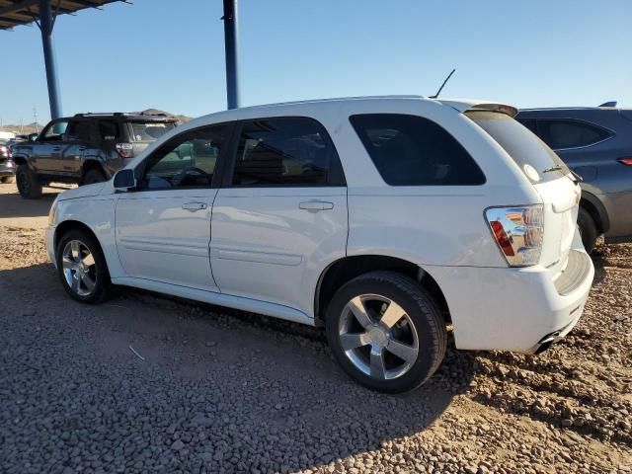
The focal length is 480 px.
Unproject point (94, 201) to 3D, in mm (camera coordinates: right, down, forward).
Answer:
(-1987, -314, 4301)

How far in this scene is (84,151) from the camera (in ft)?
32.5

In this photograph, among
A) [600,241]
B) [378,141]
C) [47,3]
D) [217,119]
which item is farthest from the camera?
[47,3]

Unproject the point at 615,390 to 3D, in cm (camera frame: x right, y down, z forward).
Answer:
(185, 95, 296)

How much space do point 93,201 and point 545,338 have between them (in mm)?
3766

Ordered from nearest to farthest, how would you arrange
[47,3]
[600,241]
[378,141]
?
1. [378,141]
2. [600,241]
3. [47,3]

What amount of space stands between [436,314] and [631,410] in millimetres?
1244

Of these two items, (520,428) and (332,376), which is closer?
(520,428)

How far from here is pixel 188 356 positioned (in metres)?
3.48

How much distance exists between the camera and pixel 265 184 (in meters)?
3.30

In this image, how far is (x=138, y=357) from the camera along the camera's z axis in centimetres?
345

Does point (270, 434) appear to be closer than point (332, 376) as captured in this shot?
Yes

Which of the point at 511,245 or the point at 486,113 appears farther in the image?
the point at 486,113

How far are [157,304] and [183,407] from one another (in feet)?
6.23

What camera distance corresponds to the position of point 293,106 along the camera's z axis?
10.8ft

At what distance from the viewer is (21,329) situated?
3.94 m

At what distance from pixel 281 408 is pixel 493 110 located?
228 centimetres

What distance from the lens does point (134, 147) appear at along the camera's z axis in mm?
9406

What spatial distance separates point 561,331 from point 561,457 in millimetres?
648

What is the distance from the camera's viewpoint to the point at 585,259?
3262 millimetres

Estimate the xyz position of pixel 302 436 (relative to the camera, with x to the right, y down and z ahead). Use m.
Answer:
(-0.07, 1.07, 2.57)

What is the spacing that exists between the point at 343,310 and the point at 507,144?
54.1 inches

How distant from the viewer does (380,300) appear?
9.45ft
